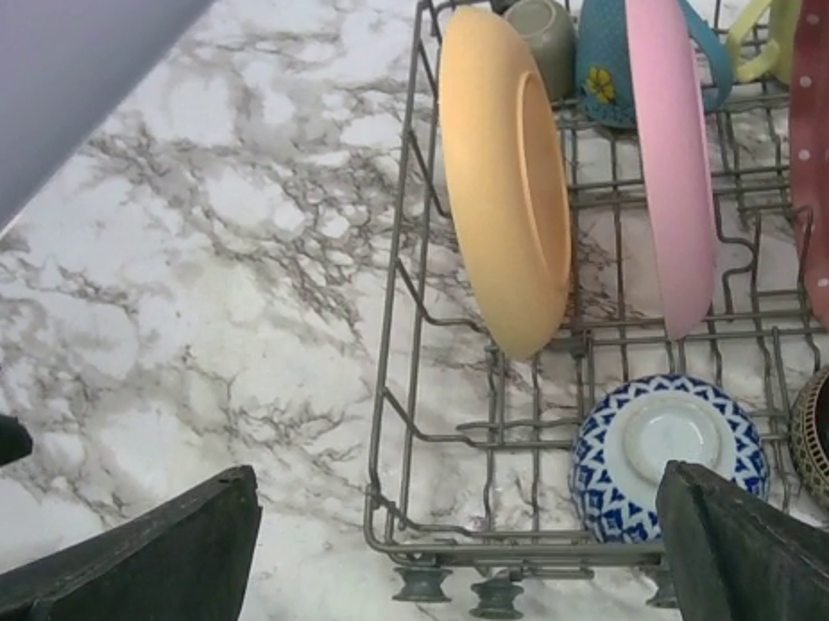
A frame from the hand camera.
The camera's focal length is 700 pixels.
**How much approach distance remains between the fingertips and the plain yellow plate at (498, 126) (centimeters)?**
23 centimeters.

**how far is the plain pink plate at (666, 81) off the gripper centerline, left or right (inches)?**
3 inches right.

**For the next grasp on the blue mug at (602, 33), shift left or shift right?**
Right.

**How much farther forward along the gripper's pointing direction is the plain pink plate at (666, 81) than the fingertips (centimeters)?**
22 centimeters.

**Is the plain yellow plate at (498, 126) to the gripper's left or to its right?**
Right.

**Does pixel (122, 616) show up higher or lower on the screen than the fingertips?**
Lower.

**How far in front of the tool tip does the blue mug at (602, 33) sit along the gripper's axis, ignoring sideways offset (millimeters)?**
411 millimeters.

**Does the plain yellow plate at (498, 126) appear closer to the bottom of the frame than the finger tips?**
No.

